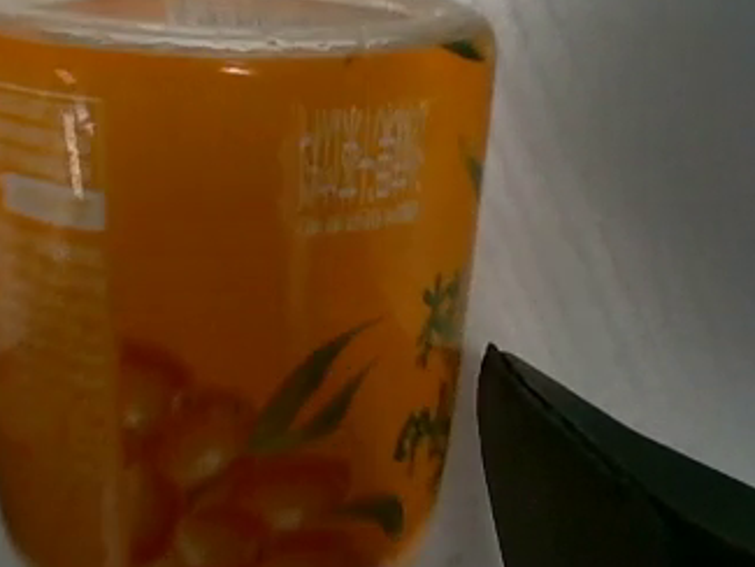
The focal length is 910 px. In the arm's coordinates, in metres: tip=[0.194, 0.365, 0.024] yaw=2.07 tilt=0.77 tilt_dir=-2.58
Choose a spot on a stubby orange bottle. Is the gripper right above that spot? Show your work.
Stubby orange bottle: at (231, 398)
Going straight down, the gripper lands at: (238, 373)
Error right in the image ≈ 0.006 m
Error up in the image ≈ 0.011 m (as if seen from straight overhead; perspective puts the point's pixel below the landing spot)
Image right, in the arm's axes = (cos(yaw), sin(yaw)) = (cos(2.07), sin(2.07)) = (-0.479, 0.878)
Image up, in the arm's axes = (-sin(yaw), cos(yaw)) = (-0.878, -0.479)
Move = error right · image right + error up · image up = 0.006 · (-0.479, 0.878) + 0.011 · (-0.878, -0.479) = (-0.013, 0.000) m
Target = tip + move = (0.194, 0.365) + (-0.013, 0.000) = (0.181, 0.365) m
Length of the move = √((-0.013)² + 0.000²) = 0.013 m
Lined up (within 0.02 m)? 0.013 < 0.02, so yes
